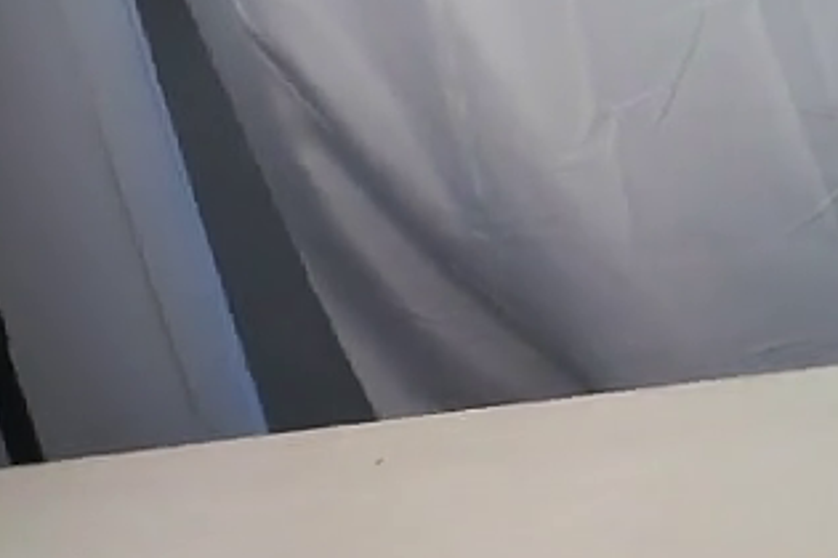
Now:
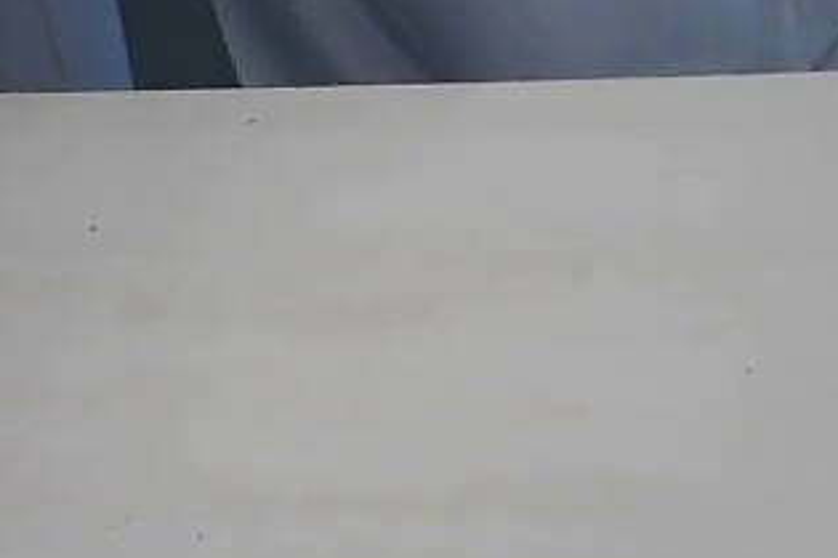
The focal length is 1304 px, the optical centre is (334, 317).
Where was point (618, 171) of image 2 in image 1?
[755, 494]
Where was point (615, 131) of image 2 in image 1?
[745, 445]
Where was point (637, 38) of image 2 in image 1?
[749, 313]
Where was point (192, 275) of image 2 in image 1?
out of view
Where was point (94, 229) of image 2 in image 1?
out of view
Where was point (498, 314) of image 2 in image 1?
out of view
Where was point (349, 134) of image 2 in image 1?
[475, 469]
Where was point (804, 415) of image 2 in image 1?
out of view
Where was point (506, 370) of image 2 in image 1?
out of view
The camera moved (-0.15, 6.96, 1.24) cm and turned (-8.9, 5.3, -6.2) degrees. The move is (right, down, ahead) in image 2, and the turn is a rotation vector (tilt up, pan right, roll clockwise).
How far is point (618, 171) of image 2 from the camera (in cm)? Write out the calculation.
In image 1: (755, 494)
Lens distortion: small
Without the rotation = (755, 494) rotated by (8.9, -5.3, 6.2) degrees = (612, 325)
Parallax in y = 325 - 171 = 154 px
Pixels from centre = 325 - 317 = 8 px
Depth = (focal length × move down - pixels from centre × move ahead) / parallax = (1304 × 6.96 - 8 × 1.24) / 154 = (9075.84 - 9.92) / 154 = 9065.92 / 154 = 58.9 cm
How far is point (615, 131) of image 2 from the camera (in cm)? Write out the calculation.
In image 1: (745, 445)
Lens distortion: small
Without the rotation = (745, 445) rotated by (8.9, -5.3, 6.2) degrees = (609, 278)
Parallax in y = 278 - 131 = 147 px
Pixels from centre = 278 - 317 = -39 px
Depth = (focal length × move down - pixels from centre × move ahead) / parallax = (1304 × 6.96 - (-39) × 1.24) / 147 = (9075.84 - (-48.36)) / 147 = 9124.2 / 147 = 62.1 cm
